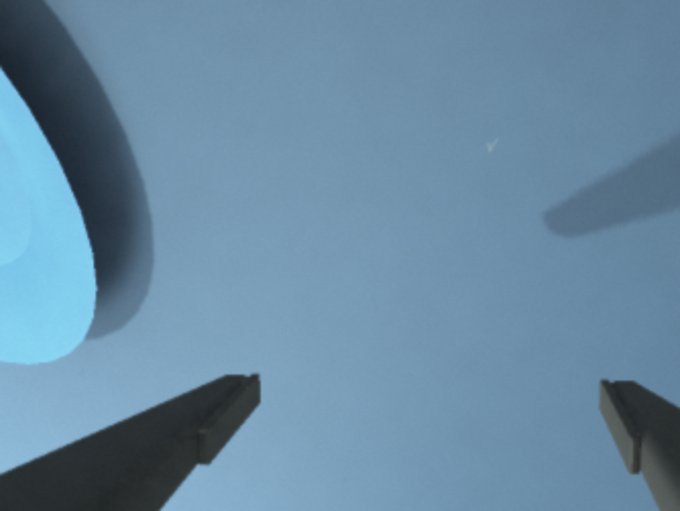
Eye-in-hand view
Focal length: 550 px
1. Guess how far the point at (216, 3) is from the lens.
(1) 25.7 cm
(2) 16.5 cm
2
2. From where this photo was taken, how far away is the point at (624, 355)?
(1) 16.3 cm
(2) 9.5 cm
1
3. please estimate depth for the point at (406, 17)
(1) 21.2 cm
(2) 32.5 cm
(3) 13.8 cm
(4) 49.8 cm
3
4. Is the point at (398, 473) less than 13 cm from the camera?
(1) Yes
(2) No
2
